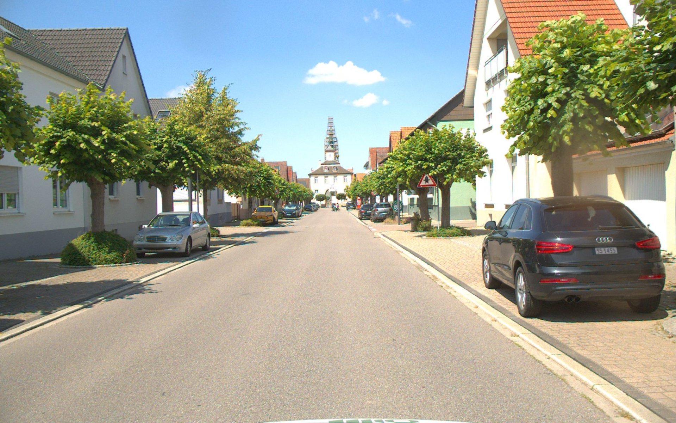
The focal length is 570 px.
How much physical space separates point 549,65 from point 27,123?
9362 mm

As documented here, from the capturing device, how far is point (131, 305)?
9596mm

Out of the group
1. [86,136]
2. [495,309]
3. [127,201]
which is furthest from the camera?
[127,201]

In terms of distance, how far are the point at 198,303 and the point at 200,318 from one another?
1.38 m

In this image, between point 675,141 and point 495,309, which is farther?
point 675,141

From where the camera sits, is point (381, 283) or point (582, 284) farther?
point (381, 283)

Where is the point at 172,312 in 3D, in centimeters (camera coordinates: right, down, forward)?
(-262, 153, 871)

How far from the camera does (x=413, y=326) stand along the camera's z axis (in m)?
7.39

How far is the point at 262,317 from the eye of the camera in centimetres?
790

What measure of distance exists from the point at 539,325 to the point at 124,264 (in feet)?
39.9

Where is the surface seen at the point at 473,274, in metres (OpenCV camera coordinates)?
(2.82, 1.37, 12.38)

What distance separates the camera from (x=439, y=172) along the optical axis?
23.6 metres

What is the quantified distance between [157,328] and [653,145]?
12606mm

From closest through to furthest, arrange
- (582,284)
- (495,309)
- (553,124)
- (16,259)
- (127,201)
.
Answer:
(582,284)
(495,309)
(553,124)
(16,259)
(127,201)

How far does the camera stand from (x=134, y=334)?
7388 mm

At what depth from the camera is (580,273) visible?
7.13 m

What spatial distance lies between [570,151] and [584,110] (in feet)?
6.65

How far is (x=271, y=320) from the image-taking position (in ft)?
25.1

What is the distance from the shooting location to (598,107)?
10.5 metres

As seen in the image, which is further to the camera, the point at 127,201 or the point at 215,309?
the point at 127,201

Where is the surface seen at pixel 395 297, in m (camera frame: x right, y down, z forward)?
(0.88, 1.44, 9.65)

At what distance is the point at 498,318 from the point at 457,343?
5.81 ft

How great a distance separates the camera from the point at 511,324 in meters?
7.44
